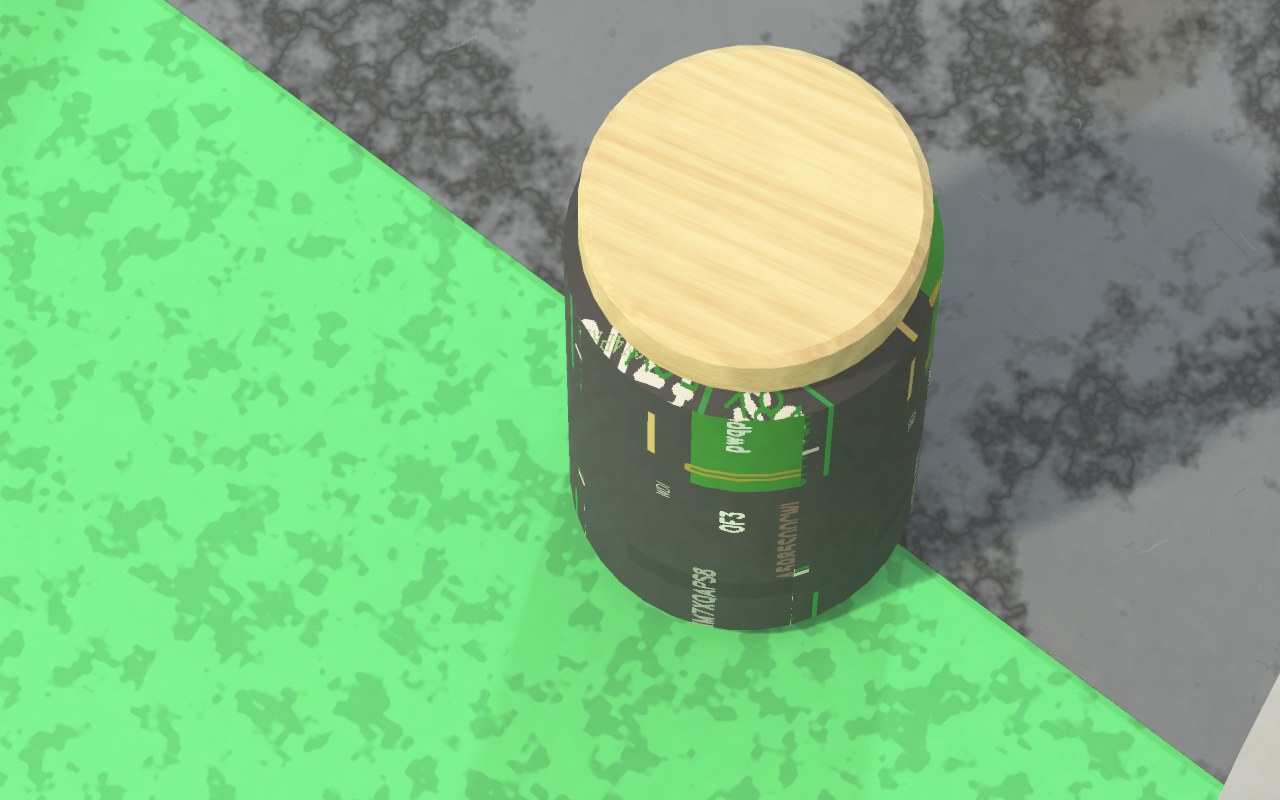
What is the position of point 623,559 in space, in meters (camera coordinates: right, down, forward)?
(-0.003, 0.032, 1.139)

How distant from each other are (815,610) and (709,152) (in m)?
0.138

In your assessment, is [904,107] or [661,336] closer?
[661,336]

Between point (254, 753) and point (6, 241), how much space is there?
5.03 inches

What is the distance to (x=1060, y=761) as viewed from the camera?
1.145m

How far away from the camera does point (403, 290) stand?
1.186 meters

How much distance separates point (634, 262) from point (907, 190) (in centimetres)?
5.3

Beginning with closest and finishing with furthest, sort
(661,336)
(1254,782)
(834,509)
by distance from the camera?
(1254,782), (661,336), (834,509)

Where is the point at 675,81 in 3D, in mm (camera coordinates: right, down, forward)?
(7, -60, 1050)

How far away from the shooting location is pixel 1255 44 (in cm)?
120.7

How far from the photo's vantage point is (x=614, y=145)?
3.428 feet

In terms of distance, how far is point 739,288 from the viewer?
40.69 inches

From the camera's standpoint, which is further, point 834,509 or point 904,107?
point 904,107

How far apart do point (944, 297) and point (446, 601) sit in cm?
12.5

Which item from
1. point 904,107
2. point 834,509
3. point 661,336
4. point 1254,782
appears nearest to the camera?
point 1254,782

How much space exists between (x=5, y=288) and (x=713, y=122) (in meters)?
0.205

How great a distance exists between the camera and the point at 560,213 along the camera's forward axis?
1192mm

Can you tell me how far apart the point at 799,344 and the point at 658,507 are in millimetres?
80

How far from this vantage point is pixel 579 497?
3.758 feet

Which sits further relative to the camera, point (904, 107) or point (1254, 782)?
point (904, 107)

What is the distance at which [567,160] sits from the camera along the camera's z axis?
119.7 centimetres

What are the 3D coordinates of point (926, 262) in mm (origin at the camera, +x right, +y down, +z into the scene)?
(53, -26, 1045)

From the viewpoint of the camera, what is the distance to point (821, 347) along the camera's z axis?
1030 millimetres
